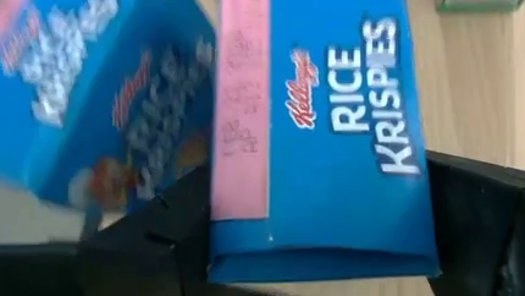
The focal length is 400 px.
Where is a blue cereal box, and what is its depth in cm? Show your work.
Location: (320, 197)
Edges: (215, 121), (417, 112)
Size in the image = √((417 - 215)² + (121 - 112)²) = 202 px
Actual size ≈ 4.1 cm
Distance from the camera = focal length · actual size / size in the image = 400 · 4.1 / 202 = 8.1 cm
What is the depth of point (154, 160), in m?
0.127
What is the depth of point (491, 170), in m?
0.074
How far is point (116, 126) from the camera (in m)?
0.107
